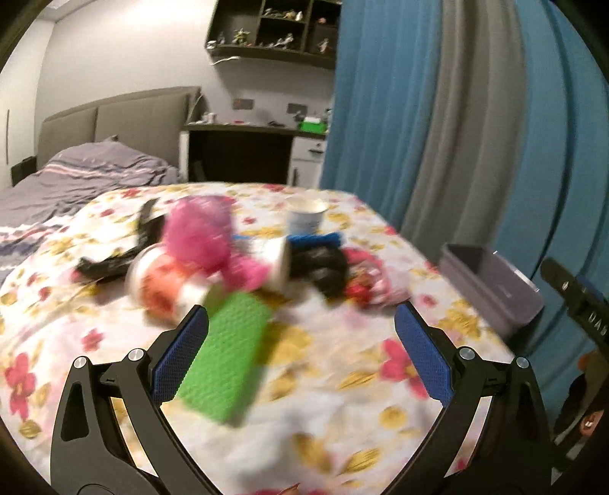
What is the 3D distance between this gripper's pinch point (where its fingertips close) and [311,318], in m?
0.135

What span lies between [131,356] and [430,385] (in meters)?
0.109

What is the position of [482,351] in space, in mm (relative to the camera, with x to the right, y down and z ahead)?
(243, 147, 217)

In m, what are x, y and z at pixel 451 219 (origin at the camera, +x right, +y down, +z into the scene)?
(0.416, -0.065, 0.548)

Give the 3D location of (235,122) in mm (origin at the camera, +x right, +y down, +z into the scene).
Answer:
(-562, -1014, 1703)

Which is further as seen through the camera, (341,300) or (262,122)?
(262,122)

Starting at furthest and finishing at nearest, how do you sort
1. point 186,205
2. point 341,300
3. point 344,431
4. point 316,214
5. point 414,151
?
point 414,151, point 316,214, point 341,300, point 186,205, point 344,431

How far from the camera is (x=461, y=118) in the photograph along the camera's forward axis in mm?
440

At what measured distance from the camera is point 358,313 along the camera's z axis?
0.893 ft

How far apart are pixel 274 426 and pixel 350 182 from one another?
110.1 cm

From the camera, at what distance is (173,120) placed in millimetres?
1326

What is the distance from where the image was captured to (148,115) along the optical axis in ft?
4.126

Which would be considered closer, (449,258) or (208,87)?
(449,258)

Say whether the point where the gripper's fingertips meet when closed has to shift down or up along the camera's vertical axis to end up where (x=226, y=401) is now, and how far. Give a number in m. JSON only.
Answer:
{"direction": "down", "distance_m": 0.082}

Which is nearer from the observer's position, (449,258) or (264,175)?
(449,258)

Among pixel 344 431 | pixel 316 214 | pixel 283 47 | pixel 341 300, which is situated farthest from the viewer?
pixel 283 47

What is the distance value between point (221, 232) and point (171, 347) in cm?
15.8

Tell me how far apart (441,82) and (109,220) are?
3.012 feet

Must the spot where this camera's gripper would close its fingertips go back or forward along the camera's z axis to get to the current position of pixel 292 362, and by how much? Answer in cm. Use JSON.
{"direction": "forward", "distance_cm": 6.8}

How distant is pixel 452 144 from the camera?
0.480 m

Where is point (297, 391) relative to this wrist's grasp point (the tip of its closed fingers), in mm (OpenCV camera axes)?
(-4, 94, 42)

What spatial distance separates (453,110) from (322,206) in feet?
1.540

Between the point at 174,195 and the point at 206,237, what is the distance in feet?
1.384

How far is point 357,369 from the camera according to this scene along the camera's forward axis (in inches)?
7.84

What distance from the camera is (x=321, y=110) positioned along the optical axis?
1.806 metres

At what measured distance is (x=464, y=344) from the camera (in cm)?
23.1

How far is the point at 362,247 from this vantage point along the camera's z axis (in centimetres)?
42.7
